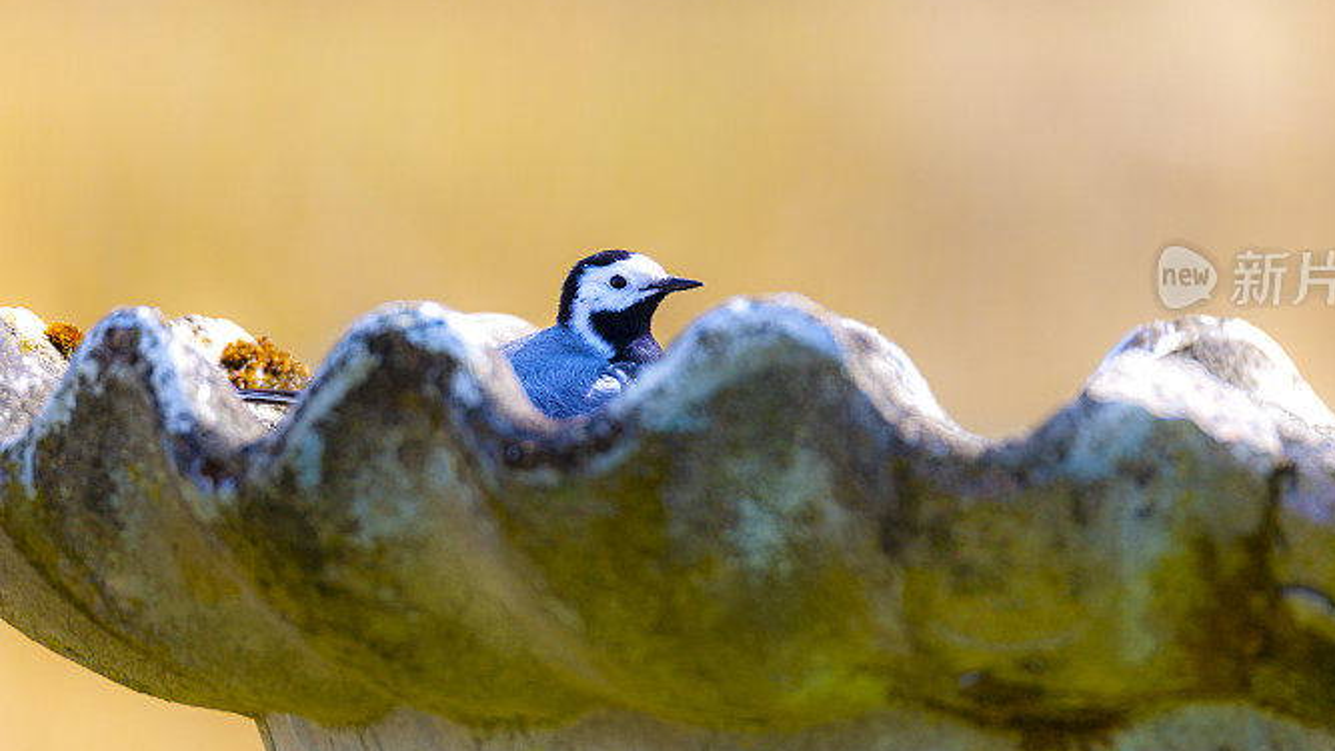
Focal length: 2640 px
depth of the bird
(in inches) Round it. Answer in JSON. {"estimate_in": 25}
